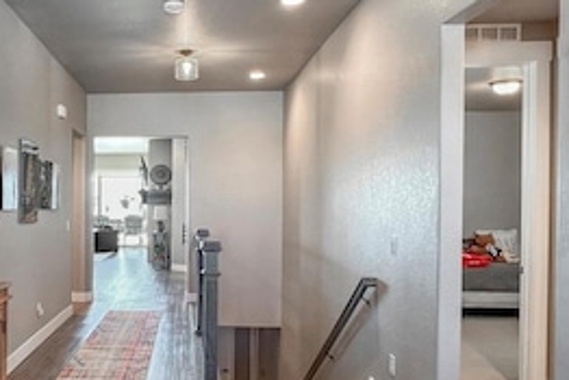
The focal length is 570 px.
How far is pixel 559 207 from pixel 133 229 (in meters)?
16.7

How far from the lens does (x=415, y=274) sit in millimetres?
3531

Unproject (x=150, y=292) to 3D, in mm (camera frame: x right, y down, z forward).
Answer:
(-2030, 1545, 8310)

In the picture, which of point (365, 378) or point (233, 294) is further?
point (233, 294)

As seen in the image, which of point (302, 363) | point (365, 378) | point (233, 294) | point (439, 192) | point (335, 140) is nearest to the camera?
point (439, 192)

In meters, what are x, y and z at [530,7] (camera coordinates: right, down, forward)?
(1.57, -1.21, 4.58)

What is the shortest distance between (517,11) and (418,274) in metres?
2.20

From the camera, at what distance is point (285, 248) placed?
304 inches

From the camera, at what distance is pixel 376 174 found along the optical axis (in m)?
4.20

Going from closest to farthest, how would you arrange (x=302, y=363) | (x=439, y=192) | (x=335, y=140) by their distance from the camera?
1. (x=439, y=192)
2. (x=335, y=140)
3. (x=302, y=363)

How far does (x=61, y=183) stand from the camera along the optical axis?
237 inches

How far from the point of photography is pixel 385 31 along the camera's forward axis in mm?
4152

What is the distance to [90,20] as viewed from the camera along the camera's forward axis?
4.65 m

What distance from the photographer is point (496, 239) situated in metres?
8.72

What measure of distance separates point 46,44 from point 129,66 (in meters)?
1.12

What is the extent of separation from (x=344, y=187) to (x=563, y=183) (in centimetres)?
264

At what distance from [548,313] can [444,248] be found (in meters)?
1.79

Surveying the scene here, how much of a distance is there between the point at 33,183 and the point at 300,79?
3363 mm

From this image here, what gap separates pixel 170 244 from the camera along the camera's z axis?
11217 millimetres

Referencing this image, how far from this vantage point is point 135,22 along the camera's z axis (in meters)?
4.77

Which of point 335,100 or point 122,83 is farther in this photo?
point 122,83

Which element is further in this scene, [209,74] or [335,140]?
[209,74]

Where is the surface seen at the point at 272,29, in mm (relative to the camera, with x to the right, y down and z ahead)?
(-167, -1377, 5207)
